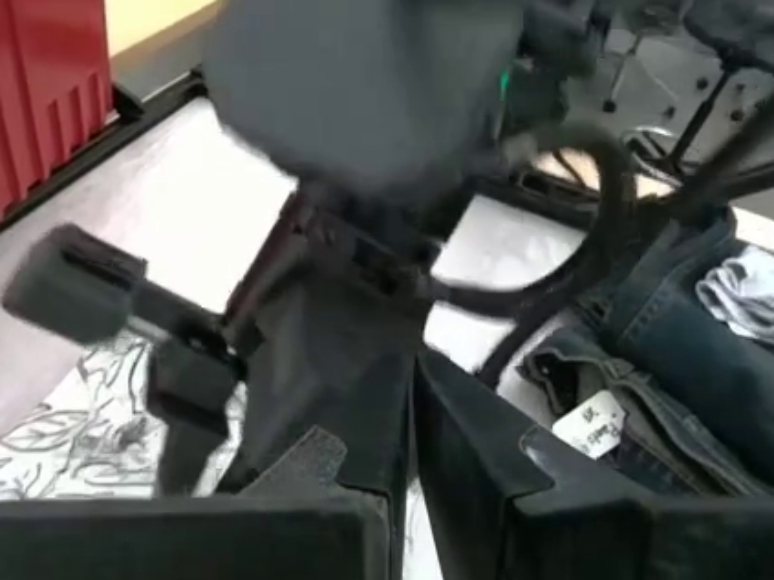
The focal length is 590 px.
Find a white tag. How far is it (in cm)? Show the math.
Position in the image: (590, 427)
Opposite edges: (578, 406), (610, 450)
Apparent size = √((610 - 578)² + (450 - 406)²) = 54 px
True size ≈ 3.6 cm
Depth = focal length · true size / apparent size = 590 · 3.6 / 54 = 39.3 cm
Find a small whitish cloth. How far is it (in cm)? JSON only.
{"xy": [756, 291], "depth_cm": 49.0}
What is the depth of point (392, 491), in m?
0.062
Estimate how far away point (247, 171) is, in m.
0.620
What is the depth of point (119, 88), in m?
0.613
